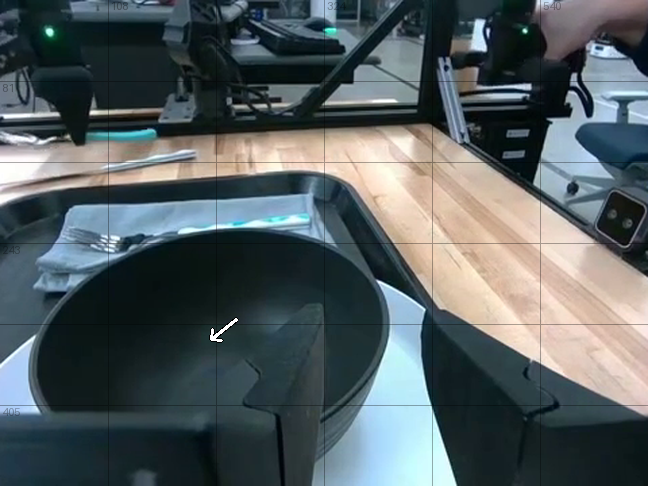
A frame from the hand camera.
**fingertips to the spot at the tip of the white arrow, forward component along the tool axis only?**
132 mm

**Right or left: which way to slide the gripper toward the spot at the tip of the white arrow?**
Left

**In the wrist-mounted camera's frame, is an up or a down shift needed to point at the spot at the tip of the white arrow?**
Down

